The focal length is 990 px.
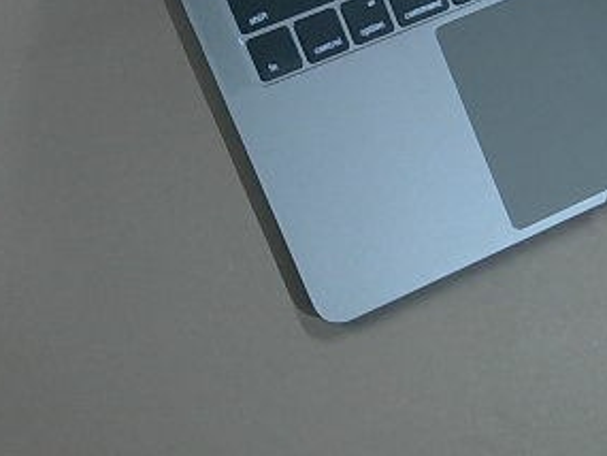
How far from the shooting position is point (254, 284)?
0.37m

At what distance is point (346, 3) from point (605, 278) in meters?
0.15

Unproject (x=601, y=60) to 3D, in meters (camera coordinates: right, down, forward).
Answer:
(0.120, -0.067, 0.390)

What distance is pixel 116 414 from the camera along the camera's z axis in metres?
0.36

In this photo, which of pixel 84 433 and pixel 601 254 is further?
pixel 601 254

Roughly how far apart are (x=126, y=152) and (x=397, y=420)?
0.14 metres

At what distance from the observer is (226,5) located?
1.193 ft

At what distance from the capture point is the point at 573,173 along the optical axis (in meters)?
0.39

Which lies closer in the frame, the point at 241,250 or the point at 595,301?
the point at 241,250

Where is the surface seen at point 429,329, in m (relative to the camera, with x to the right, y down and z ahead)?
(0.048, 0.039, 0.379)

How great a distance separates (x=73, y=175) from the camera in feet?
1.17

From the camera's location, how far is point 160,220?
0.36 meters

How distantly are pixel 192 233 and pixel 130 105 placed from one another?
51mm

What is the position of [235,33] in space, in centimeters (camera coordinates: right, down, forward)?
(-2.5, -7.1, 36.3)

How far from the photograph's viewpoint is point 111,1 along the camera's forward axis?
0.36 meters

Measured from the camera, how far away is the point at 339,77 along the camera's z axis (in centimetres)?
37.0

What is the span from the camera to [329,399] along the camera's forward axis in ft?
1.22

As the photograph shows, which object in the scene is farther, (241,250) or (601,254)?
(601,254)

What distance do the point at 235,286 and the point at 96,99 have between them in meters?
0.08

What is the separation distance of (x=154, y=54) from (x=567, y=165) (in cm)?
16.5

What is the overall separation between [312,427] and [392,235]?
0.08 m
